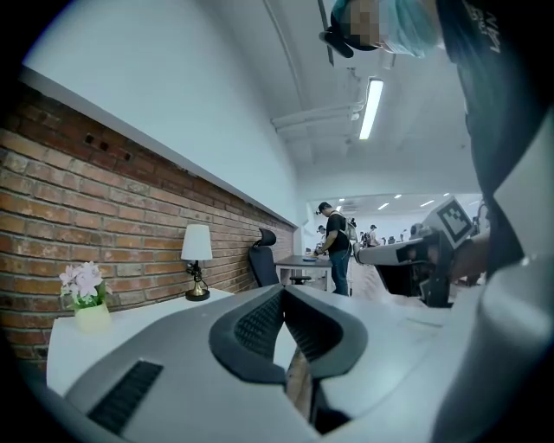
Give a pixel on a lamp, and its distance along the optical axis in m.
=> column 196, row 259, 0.6m
Which is nearer to the camera, would you say: the point at column 201, row 170 or the point at column 265, row 216?
=> the point at column 201, row 170
